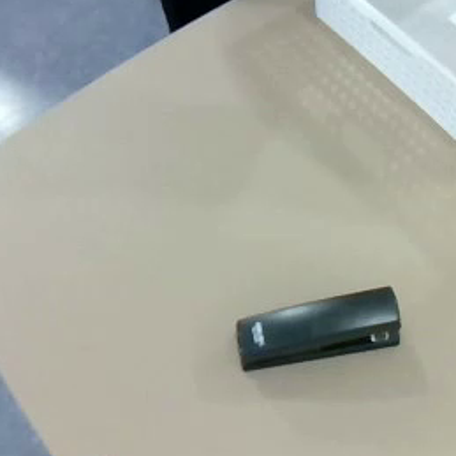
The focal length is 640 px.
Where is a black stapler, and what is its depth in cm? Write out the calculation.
Position in the image: (354, 323)
Opposite edges: (237, 342), (399, 314)
Apparent span = √((399 - 237)² + (342 - 314)²) = 164 px
Physical span ≈ 11.3 cm
Depth = focal length × physical span / apparent span = 640 × 11.3 / 164 = 44.1 cm
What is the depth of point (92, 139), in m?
0.550
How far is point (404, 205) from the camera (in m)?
0.518
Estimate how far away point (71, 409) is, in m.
0.461
